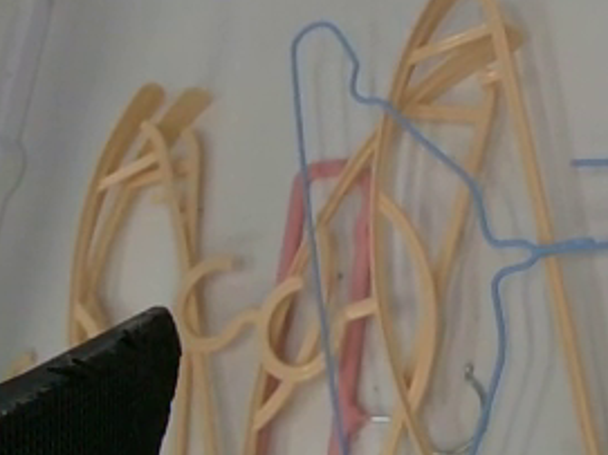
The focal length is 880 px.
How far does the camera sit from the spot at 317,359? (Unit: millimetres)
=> about 547 mm
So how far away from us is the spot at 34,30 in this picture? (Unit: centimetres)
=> about 86.8 cm
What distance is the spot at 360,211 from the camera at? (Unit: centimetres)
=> about 58.2 cm
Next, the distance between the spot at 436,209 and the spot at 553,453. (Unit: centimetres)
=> about 16.9 cm
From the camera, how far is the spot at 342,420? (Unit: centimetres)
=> about 53.2 cm
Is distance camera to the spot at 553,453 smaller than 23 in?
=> yes
